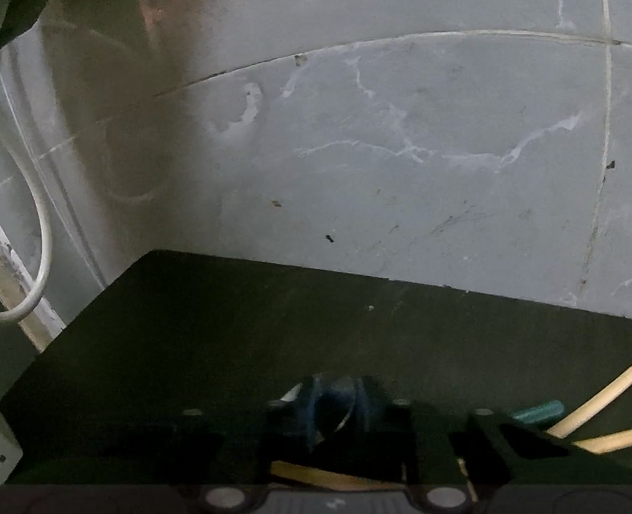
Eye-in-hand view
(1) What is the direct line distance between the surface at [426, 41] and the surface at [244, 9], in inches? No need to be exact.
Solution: 4 in
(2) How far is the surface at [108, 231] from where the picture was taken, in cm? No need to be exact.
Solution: 41 cm
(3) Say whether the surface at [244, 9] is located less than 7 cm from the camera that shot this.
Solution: No
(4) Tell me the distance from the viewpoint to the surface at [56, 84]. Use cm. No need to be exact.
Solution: 29 cm
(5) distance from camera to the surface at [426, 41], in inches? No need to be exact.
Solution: 6 in
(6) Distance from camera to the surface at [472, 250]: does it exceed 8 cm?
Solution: Yes
